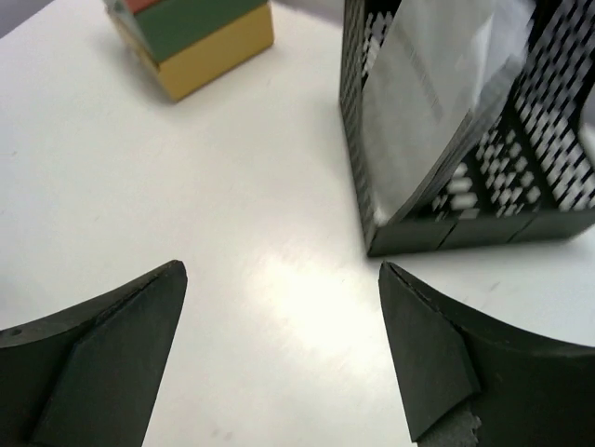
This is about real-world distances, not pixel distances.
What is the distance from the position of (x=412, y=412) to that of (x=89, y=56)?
765mm

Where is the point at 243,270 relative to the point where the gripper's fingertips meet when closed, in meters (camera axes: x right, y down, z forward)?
(-0.062, 0.035, 0.303)

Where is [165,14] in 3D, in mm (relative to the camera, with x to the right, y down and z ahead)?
(-171, -277, 466)

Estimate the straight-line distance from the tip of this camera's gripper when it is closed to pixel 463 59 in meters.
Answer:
0.24

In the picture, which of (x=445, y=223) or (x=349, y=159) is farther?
(x=349, y=159)

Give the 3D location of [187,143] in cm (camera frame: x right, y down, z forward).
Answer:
(-16.6, -12.7, 54.4)

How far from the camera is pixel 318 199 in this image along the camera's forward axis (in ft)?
1.61

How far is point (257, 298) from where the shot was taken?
43.6 centimetres

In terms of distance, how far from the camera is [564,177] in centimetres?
43.1

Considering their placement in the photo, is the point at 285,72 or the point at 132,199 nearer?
the point at 132,199

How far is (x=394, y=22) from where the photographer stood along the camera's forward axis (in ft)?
1.24

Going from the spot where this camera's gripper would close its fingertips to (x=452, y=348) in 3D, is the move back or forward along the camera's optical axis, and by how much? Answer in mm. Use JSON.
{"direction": "back", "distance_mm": 67}

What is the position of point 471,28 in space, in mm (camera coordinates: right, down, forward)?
(131, -150, 270)

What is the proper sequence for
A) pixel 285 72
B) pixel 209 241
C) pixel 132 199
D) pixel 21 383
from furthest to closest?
pixel 285 72 → pixel 132 199 → pixel 209 241 → pixel 21 383

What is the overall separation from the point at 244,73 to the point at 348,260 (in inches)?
14.34

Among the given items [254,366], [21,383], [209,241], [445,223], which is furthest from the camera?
[209,241]

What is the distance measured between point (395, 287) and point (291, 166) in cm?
40.4

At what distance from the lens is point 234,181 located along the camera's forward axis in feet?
1.68

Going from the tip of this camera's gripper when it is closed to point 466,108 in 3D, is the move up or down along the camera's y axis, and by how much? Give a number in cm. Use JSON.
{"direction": "up", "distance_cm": 11.1}

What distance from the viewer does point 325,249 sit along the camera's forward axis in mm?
458

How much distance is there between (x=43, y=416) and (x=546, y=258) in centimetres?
50.6

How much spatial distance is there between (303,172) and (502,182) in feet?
0.86

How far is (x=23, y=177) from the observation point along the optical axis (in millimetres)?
537

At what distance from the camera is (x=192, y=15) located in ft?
1.61

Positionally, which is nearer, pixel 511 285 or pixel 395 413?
pixel 395 413

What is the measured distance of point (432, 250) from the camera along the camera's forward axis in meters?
0.44

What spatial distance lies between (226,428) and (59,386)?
35.6cm
